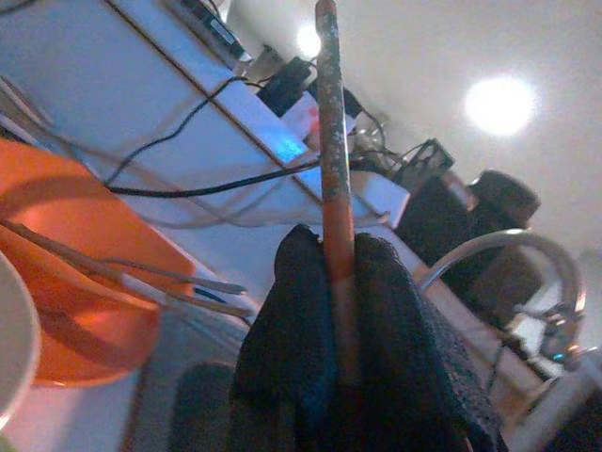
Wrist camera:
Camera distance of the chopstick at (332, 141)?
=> About 95 millimetres.
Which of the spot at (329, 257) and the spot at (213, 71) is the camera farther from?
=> The spot at (213, 71).
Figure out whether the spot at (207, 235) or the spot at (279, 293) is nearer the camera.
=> The spot at (279, 293).
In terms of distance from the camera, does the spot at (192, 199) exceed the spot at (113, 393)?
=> Yes.
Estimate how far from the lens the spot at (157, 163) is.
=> About 422 millimetres.
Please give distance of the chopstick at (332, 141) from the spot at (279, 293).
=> About 43 millimetres.
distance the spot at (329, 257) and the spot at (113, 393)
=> About 231 millimetres.
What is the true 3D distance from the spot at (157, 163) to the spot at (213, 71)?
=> About 121 millimetres.
